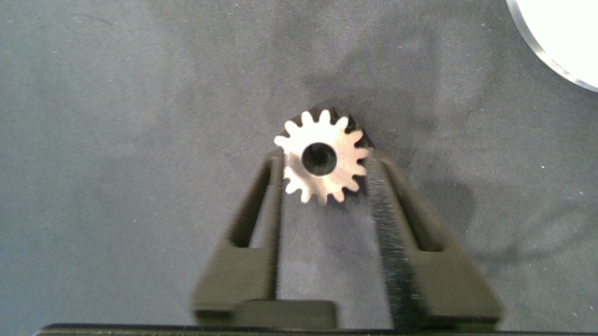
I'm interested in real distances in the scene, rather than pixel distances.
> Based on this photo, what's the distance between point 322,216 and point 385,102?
0.067 m
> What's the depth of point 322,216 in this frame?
0.163 m
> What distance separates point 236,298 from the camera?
0.066 m
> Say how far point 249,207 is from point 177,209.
0.102 m
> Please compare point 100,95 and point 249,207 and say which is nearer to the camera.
Point 249,207
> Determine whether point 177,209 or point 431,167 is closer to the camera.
Point 431,167
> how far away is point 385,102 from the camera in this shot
0.141 m
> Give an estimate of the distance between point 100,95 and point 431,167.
0.178 m
